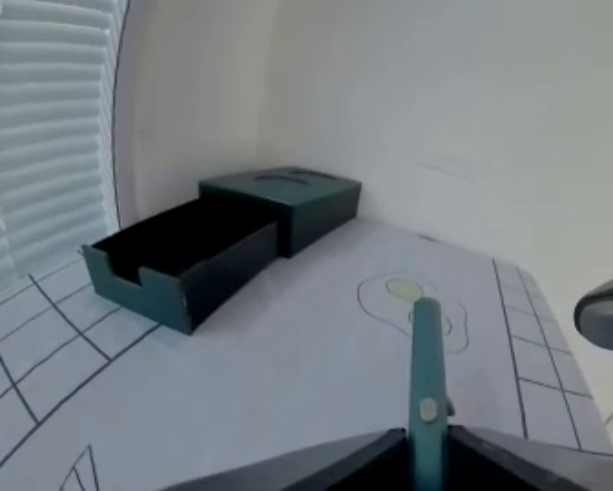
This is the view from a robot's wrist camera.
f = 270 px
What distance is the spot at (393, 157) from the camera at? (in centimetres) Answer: 47.3 cm
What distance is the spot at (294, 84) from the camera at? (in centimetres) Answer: 52.3 cm
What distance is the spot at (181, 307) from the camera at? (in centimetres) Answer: 20.8 cm
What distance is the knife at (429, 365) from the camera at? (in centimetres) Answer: 10.2 cm
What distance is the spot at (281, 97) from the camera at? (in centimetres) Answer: 54.0 cm
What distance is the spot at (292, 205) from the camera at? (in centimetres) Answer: 32.2 cm
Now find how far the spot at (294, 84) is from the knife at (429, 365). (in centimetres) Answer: 55.6 cm
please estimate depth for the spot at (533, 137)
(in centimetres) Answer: 34.5 cm
